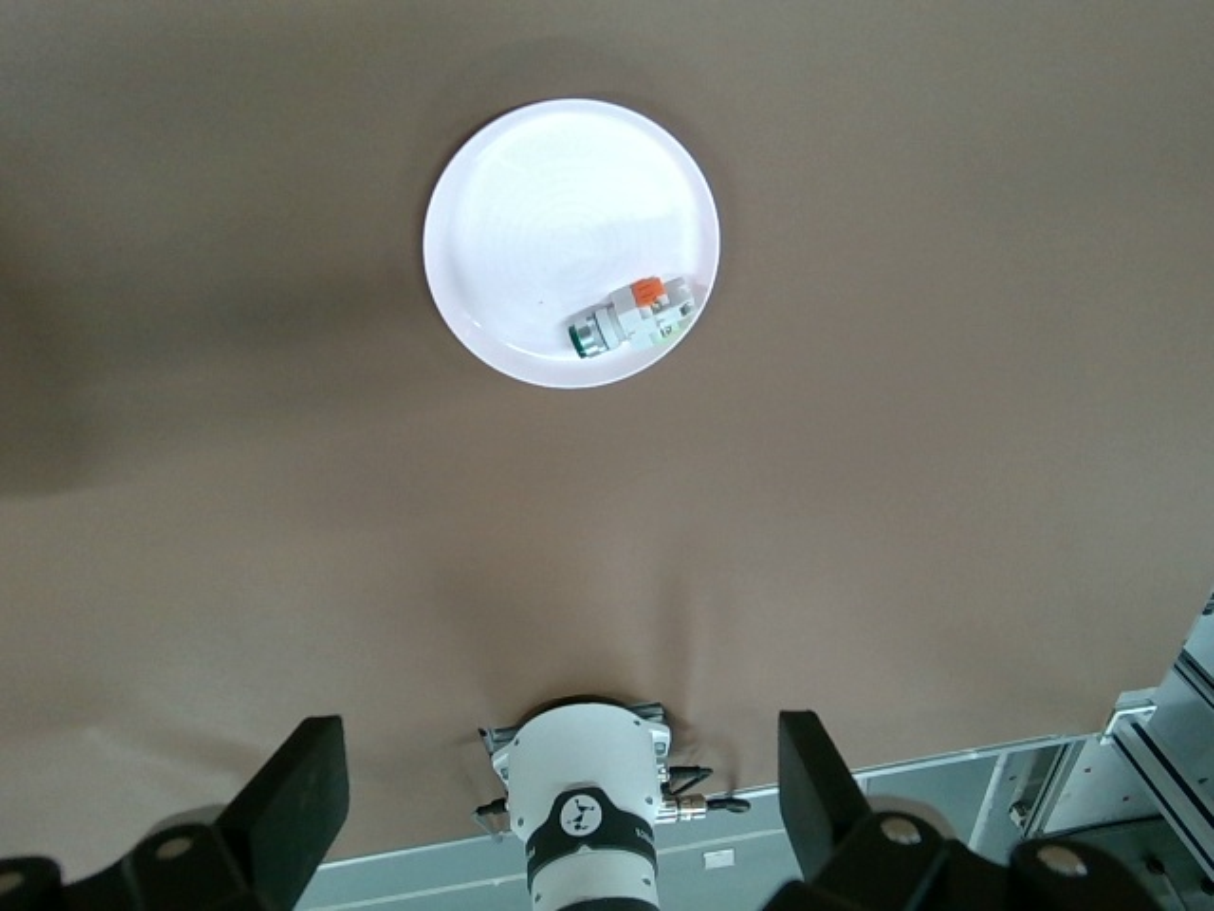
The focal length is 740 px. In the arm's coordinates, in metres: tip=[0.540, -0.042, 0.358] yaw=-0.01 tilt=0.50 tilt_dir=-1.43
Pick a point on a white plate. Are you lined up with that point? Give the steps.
White plate: at (571, 200)
Spot straight below the gripper: (539, 227)
Error right in the image ≈ 0.021 m
Error up in the image ≈ 0.016 m
Image right, in the arm's axes = (cos(yaw), sin(yaw)) = (cos(-0.01), sin(-0.01)) = (1.000, -0.010)
Image up, in the arm's axes = (-sin(yaw), cos(yaw)) = (0.010, 1.000)
Move = error right × image right + error up × image up = 0.021 × (1.000, -0.010) + 0.016 × (0.010, 1.000) = (0.021, 0.016) m
Target = tip + move = (0.540, -0.042) + (0.021, 0.016) = (0.561, -0.026) m
Length of the move = √(0.021² + 0.016²) = 0.026 m
Lined up (within 0.02 m)? 0.026 ≥ 0.02, so no
